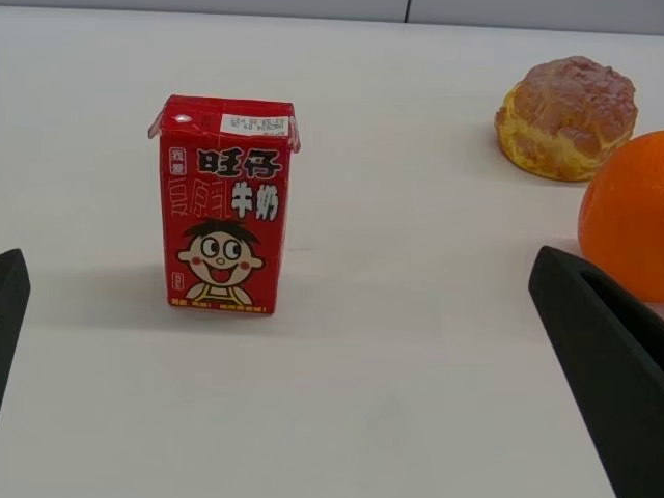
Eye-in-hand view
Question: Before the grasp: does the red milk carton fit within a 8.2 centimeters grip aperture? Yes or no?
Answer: yes

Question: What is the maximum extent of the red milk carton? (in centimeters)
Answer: approximately 8.8 centimeters

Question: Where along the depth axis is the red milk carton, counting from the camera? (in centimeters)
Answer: approximately 24.3 centimeters

